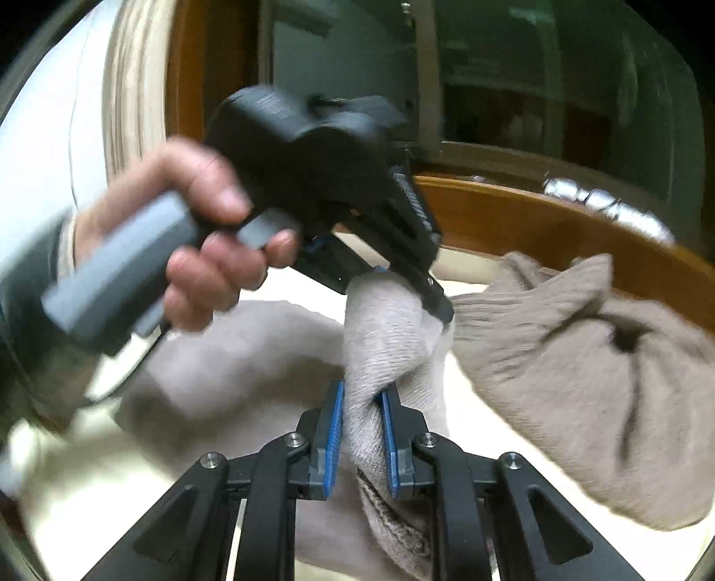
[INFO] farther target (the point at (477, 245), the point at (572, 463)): the point at (477, 245)
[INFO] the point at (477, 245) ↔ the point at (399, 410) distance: 0.377 m
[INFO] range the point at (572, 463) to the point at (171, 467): 0.309 m
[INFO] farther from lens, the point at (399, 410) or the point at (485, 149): the point at (485, 149)
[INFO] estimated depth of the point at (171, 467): 0.144 m
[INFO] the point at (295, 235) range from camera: 0.129 m
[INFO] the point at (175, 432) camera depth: 0.169 m
